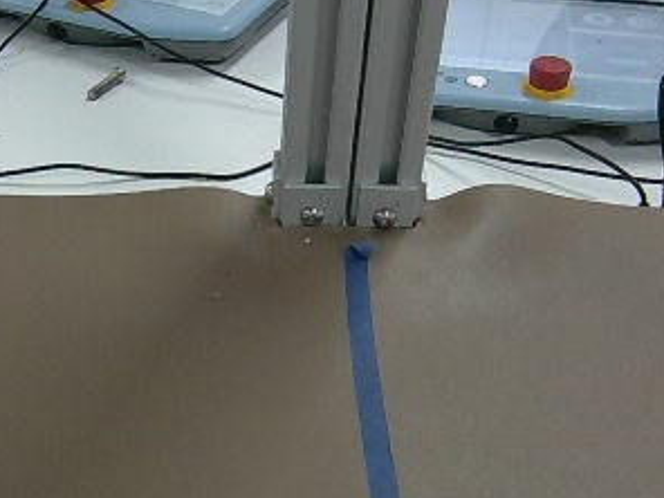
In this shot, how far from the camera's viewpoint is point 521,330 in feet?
1.42

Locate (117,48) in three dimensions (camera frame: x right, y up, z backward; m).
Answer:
(-0.178, 0.167, -0.858)

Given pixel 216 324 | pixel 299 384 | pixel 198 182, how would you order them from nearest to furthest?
pixel 299 384, pixel 216 324, pixel 198 182

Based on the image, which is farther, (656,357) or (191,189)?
(191,189)

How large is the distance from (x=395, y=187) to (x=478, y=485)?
15.1cm

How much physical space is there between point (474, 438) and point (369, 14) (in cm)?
17.2

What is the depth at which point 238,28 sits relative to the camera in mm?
838

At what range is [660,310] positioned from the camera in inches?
17.71

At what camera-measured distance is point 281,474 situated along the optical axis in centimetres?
35.7

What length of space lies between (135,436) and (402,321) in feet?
0.41

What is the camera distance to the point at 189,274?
0.45 m

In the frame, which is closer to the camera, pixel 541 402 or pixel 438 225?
pixel 541 402

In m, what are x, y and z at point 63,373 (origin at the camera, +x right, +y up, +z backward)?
(-0.103, -0.048, -0.389)

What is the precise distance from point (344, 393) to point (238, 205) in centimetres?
12.9

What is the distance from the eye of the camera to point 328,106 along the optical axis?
1.451 feet

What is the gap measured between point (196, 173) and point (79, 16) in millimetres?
213

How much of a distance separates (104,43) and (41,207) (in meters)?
0.41

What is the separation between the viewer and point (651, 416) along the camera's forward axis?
397 mm

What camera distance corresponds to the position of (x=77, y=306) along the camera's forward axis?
423 mm

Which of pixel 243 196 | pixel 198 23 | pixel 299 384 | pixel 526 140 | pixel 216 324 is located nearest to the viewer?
pixel 299 384

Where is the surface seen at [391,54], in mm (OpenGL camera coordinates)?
(24, 79, -428)

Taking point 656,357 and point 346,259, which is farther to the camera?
point 346,259

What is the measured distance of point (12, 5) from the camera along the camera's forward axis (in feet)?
2.79
